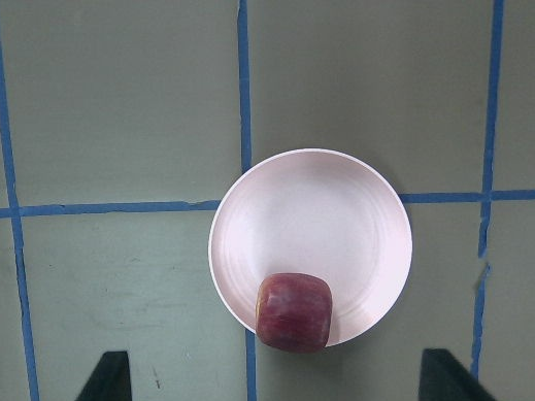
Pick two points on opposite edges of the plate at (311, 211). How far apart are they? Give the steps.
Physical size ≈ 19.5 cm
Edges: (211, 226), (410, 263)
Apparent size = sqrt((410 - 211)^2 + (263 - 226)^2) = 202 px
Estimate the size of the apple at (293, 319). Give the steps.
Physical size ≈ 7.2 cm
Edges: (293, 273), (293, 352)
Apparent size = 352 - 273 = 79 px
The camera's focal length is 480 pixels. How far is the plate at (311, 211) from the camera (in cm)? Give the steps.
Depth = focal length * physical size / apparent size = 480 * 19.5 / 202 = 46.3 cm
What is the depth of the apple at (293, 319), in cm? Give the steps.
Depth = focal length * physical size / apparent size = 480 * 7.2 / 79 = 43.7 cm
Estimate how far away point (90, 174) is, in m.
0.48
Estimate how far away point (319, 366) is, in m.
0.52
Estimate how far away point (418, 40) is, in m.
0.45
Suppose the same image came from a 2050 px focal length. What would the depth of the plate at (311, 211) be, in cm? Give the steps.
Depth = focal length * physical size / apparent size = 2050 * 19.5 / 202 = 197.9 cm
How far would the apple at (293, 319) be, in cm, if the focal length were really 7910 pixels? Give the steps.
Depth = focal length * physical size / apparent size = 7910 * 7.2 / 79 = 720.9 cm
